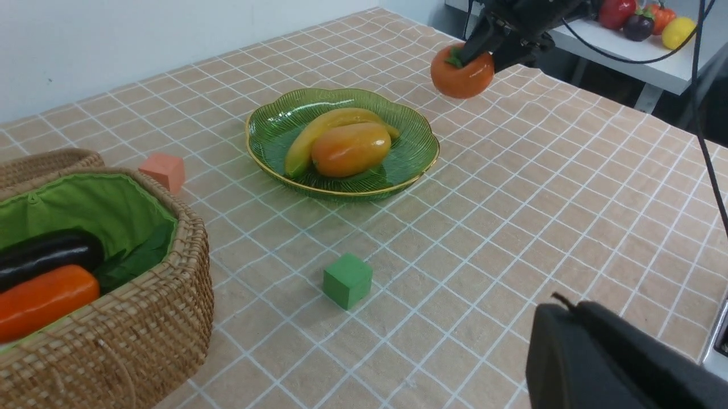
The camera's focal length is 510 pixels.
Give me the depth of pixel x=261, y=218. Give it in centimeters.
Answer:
I'd estimate 60 cm.
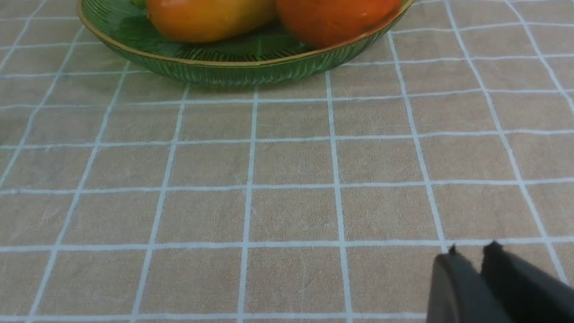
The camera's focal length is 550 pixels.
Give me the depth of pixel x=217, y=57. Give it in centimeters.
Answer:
I'd estimate 40 cm.
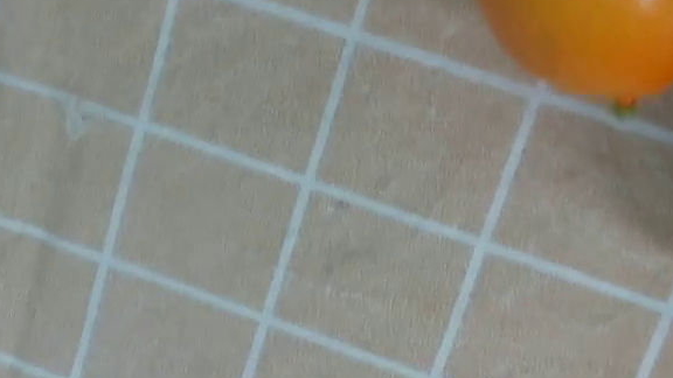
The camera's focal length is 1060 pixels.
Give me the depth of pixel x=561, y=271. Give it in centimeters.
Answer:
I'd estimate 27 cm.
